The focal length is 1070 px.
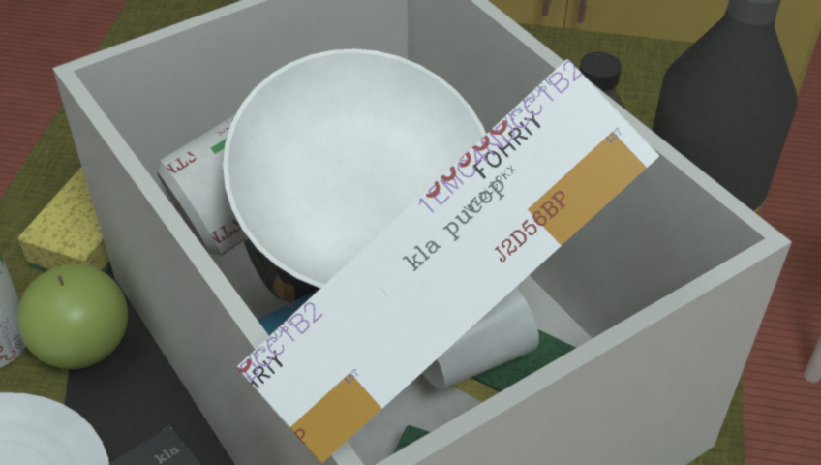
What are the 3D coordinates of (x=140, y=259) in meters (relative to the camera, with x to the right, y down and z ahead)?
(-0.191, 0.019, 0.761)

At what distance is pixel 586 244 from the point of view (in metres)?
0.807

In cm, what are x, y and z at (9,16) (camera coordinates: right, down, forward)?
(-97.8, -52.5, 261.8)

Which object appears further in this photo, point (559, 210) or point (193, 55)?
point (193, 55)

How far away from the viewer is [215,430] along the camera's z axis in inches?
31.19

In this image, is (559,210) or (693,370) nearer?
(559,210)

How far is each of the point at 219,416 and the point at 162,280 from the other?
10.6 cm

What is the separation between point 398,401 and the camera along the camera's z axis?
81.5 centimetres

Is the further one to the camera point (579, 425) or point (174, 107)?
point (174, 107)

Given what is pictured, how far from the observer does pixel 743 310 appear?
0.656 meters

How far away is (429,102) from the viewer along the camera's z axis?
0.744 metres

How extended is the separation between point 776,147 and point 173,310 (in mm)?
417

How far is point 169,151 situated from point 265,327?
167 mm

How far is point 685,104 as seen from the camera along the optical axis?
27.19 inches

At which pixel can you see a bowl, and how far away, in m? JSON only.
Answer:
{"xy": [339, 154], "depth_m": 0.742}

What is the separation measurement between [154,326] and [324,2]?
28.5 centimetres

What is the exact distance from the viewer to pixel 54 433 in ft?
2.569

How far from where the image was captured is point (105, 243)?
2.861ft
